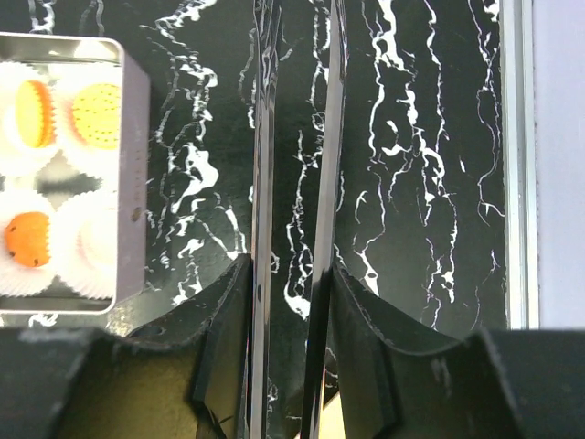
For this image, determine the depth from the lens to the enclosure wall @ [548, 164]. That's 303 mm.
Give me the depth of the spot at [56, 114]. 261 mm from the camera.
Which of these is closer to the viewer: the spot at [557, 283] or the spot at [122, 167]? That would be the spot at [122, 167].
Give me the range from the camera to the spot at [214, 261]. 298 mm, roughly.
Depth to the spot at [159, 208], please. The camera is 295 mm from the spot at [159, 208].
